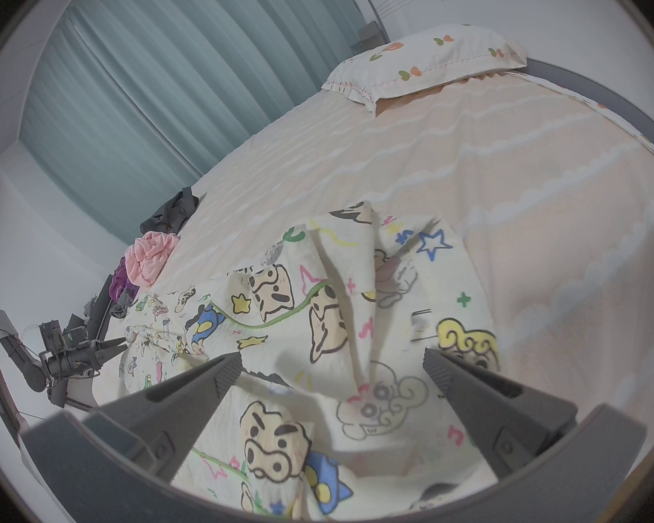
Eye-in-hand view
Prompt: what depth is the point at (482, 288) at
Say it as you would aloud.
Response: nine centimetres

Prompt: What's the z-distance of the point at (243, 200) from the camera? Say it as you would aloud.
Response: thirty-six centimetres

Prompt: Check whether the distance from the camera to the point at (187, 173) exceeds 200 centimetres. True or false?
Response: false

Prompt: Guess how far the point at (390, 403) is from the lens. Say it as you would aloud.
Response: nine centimetres

Prompt: How far is the point at (436, 328) from me, looking through this camera? Say it as you would aloud.
Response: ten centimetres

Prompt: Is the point at (433, 373) set back farther from the camera than the point at (310, 145)? True or false?
Response: false

Prompt: Work out how far the point at (433, 373) is from the point at (310, 145). Say it as you would aloud.
Response: forty centimetres

